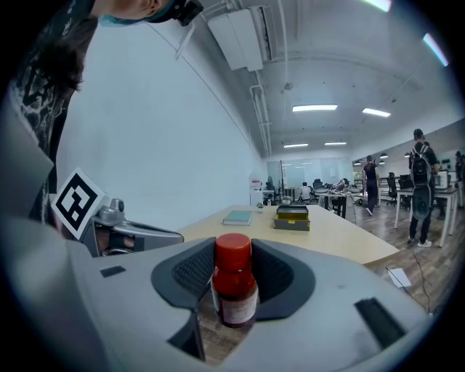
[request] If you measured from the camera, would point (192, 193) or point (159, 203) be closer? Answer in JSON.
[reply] {"answer": "point (159, 203)"}
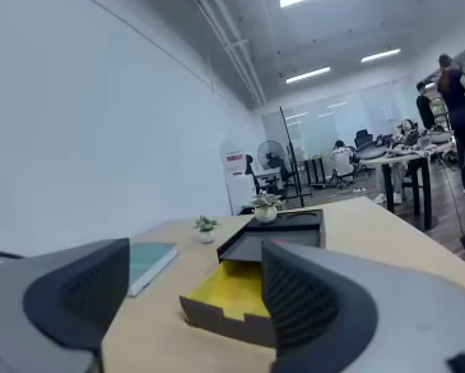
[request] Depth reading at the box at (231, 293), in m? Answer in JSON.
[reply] {"answer_m": 0.38}
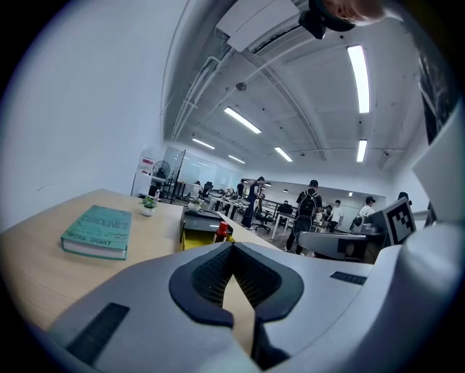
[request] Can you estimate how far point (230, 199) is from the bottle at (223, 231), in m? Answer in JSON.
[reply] {"answer_m": 1.97}
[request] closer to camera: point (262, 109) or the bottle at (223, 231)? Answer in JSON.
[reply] {"answer": "bottle at (223, 231)"}
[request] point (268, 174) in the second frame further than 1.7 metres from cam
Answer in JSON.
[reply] {"answer": true}
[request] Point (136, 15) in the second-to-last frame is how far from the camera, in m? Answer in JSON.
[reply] {"answer_m": 1.06}
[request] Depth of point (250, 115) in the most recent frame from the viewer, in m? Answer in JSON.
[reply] {"answer_m": 3.45}
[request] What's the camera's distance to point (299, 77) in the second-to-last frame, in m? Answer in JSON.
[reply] {"answer_m": 4.71}
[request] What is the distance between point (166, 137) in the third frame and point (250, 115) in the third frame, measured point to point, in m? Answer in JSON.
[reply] {"answer_m": 4.15}
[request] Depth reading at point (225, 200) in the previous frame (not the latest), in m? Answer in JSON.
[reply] {"answer_m": 2.34}
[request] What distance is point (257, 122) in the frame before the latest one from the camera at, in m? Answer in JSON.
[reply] {"answer_m": 5.39}
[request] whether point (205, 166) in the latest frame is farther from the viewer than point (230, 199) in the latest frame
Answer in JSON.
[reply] {"answer": true}
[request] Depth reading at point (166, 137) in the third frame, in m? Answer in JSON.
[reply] {"answer_m": 4.76}
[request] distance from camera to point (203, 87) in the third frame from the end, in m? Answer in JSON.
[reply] {"answer_m": 0.97}
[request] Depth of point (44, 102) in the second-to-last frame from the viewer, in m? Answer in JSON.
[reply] {"answer_m": 0.47}
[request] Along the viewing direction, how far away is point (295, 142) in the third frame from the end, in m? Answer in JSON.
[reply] {"answer_m": 5.19}
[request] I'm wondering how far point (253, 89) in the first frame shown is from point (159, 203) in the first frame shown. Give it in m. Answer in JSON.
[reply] {"answer_m": 2.56}
